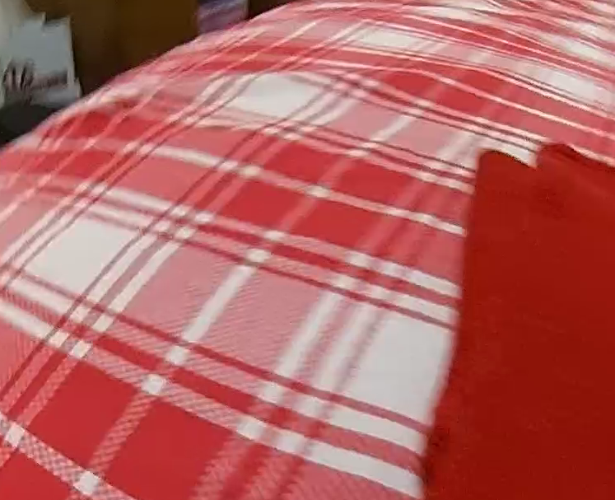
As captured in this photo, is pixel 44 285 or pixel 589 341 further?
pixel 44 285

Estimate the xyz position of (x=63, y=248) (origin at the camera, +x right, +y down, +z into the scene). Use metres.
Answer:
(-0.116, -0.008, 0.221)

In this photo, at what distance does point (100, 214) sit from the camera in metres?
0.238

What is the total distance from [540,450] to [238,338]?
0.105 m

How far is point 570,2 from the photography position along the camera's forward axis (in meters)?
0.767

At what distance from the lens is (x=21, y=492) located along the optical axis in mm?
130

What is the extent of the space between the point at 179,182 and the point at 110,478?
15.5 centimetres

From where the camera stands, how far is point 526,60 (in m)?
0.407

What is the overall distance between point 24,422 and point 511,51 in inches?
18.39

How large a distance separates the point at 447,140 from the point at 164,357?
0.198 metres

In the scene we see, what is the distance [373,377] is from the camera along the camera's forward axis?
156 millimetres

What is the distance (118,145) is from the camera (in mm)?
294

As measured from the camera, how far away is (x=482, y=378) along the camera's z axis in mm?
130

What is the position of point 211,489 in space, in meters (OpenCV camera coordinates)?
(-0.030, 0.065, 0.129)

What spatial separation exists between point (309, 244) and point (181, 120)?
153 mm

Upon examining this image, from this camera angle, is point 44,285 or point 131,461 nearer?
point 131,461

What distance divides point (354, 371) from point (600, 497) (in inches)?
3.37

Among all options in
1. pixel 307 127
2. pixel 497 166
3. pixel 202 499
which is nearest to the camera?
pixel 202 499

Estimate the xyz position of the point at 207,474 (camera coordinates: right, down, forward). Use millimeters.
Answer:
(-31, 62, 133)

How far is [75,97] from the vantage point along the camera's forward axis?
153.1cm

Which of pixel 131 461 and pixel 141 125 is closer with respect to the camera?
pixel 131 461

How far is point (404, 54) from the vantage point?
15.47 inches

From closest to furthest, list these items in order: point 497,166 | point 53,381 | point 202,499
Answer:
1. point 202,499
2. point 53,381
3. point 497,166
